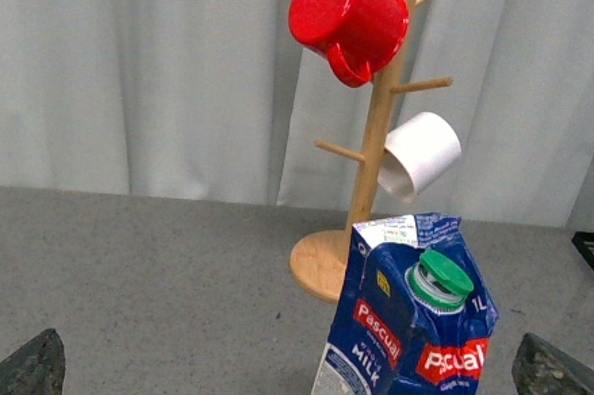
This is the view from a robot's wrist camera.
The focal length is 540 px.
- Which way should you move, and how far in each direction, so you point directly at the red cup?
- Right 7.3 cm / up 1.6 cm
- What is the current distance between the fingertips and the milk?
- 19.2 cm
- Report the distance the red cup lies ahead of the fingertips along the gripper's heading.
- 34.8 cm
